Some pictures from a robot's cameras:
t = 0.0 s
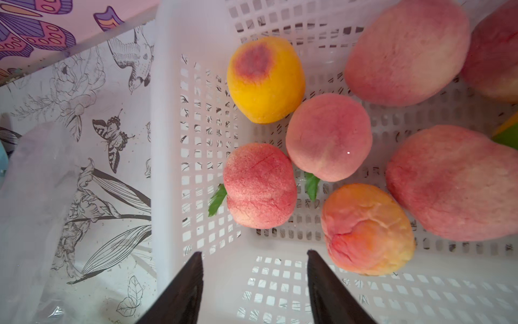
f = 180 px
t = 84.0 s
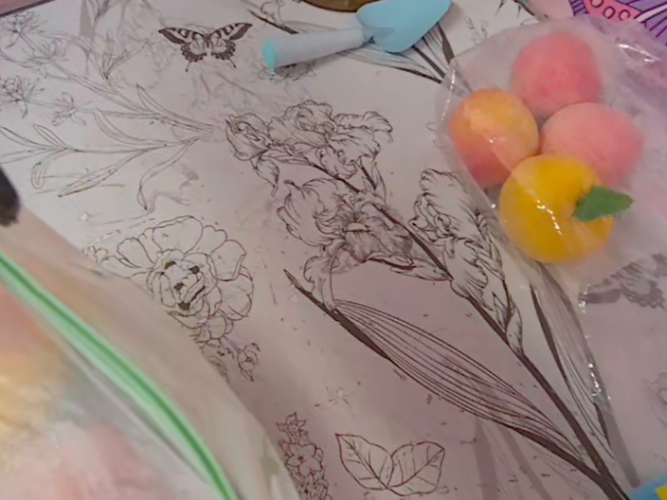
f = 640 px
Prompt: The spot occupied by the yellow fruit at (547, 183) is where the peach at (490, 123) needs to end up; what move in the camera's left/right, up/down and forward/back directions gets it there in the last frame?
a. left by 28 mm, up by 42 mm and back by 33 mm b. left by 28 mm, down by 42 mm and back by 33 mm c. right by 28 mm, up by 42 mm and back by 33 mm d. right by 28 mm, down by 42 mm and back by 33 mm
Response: d. right by 28 mm, down by 42 mm and back by 33 mm

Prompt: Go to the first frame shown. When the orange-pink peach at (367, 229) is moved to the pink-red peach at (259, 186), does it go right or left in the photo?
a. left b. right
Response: a. left

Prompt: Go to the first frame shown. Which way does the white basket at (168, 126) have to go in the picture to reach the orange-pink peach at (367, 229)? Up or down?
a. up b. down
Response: b. down

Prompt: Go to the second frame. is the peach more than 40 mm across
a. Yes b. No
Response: a. Yes

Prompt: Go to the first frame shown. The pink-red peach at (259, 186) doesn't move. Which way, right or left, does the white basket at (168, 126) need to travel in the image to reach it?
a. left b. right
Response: b. right

